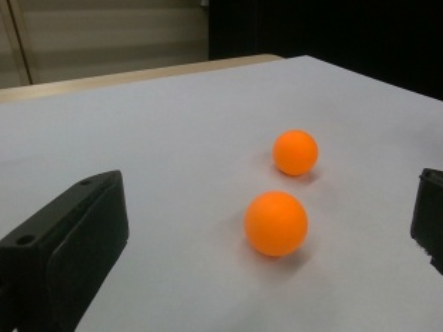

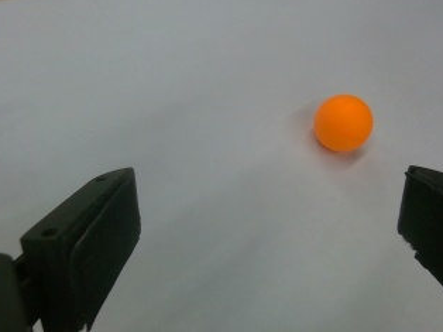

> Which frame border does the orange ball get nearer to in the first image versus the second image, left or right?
left
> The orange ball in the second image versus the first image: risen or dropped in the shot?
risen
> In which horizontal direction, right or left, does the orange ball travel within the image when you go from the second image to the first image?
left
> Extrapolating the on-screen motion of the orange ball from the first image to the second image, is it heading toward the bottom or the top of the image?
the top
